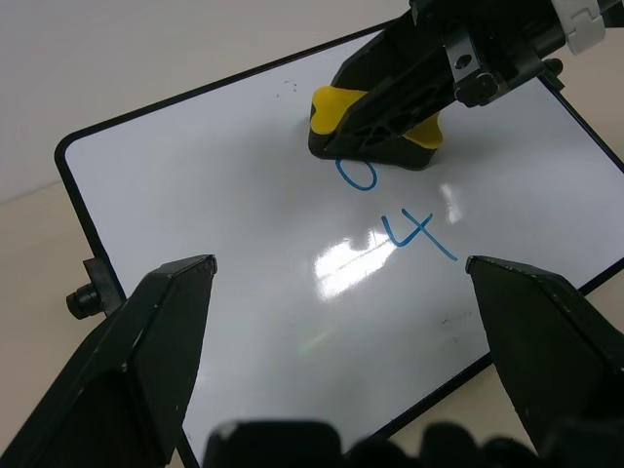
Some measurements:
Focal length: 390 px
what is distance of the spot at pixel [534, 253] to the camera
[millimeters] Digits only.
204
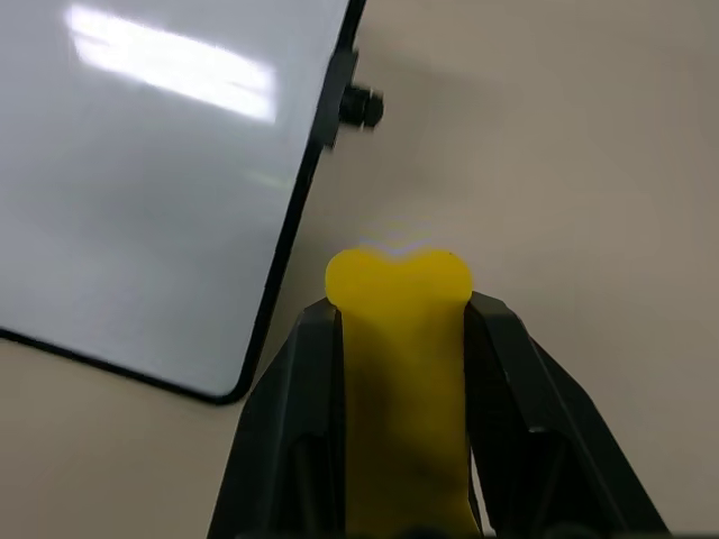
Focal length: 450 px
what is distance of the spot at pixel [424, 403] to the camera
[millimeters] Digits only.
87
